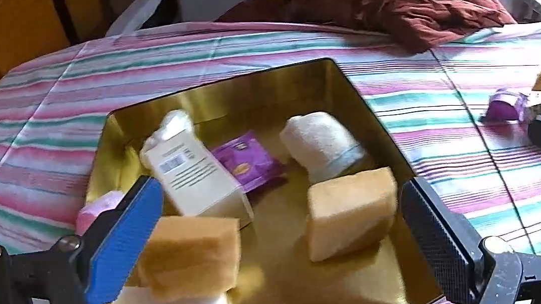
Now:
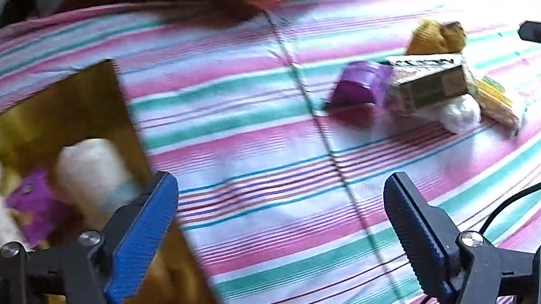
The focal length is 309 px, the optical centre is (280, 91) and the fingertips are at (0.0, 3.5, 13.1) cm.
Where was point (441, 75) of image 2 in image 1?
out of view
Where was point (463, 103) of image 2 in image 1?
out of view
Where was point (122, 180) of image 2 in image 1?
[351, 143]
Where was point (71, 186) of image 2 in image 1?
[301, 144]
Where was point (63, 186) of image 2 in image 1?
[286, 145]
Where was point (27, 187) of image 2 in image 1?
[240, 144]
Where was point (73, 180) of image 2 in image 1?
[305, 139]
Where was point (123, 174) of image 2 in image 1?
[350, 140]
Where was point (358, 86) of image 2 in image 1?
[507, 104]
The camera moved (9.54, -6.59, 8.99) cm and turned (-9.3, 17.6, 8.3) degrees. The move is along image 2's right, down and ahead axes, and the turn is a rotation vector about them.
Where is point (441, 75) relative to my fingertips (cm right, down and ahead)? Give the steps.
In image 1: out of view, so can't triangulate
Estimated depth ≈ 25.8 cm
Right of the camera ≈ 14.9 cm
Down from the camera ≈ -1.4 cm
From the fingertips = (right, down, depth) − fingertips = (14.9, -1.4, 25.8) − (0.0, 3.5, 13.1) = (14.9, -4.9, 12.7) cm
Would the fingertips close on that exact spot? no
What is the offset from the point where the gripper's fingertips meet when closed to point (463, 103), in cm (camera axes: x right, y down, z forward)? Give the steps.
In image 1: out of view, so can't triangulate
Estimated depth ≈ 25.3 cm
Right of the camera ≈ 17.1 cm
Down from the camera ≈ 1.2 cm
From the fingertips = (right, down, depth) − fingertips = (17.1, 1.2, 25.3) − (0.0, 3.5, 13.1) = (17.1, -2.3, 12.2) cm
Would the fingertips close on that exact spot? no
